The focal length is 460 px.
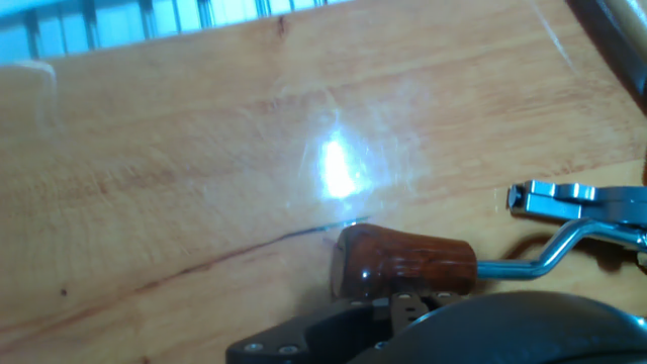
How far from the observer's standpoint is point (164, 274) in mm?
342

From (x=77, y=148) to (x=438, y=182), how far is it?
0.906 feet

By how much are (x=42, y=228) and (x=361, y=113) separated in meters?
0.255

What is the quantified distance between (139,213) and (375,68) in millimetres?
212

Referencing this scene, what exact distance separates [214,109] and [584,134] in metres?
0.283

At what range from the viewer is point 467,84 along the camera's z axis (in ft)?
1.156

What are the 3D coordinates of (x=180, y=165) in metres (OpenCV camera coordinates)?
(-0.114, -0.014, 0.349)

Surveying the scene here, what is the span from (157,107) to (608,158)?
0.346 metres

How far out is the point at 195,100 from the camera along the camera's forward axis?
35.3 cm

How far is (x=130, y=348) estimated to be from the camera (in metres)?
0.337

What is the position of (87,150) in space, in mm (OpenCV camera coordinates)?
(-185, -26, 350)

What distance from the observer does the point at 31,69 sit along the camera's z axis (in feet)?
1.165

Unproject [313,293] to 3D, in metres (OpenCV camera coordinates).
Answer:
(-0.012, 0.082, 0.340)

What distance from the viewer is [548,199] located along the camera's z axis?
1.036ft

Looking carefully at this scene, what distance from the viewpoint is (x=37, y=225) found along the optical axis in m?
0.345

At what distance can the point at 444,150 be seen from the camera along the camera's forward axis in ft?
1.144

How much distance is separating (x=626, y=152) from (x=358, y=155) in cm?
20.3

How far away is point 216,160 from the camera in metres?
0.349
